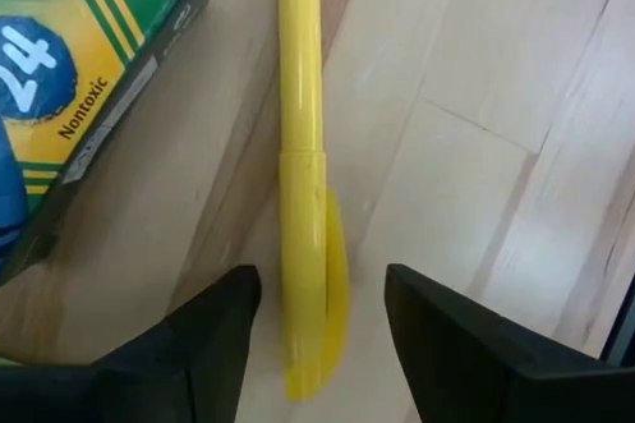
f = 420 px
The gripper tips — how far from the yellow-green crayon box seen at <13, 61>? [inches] 3.2 in
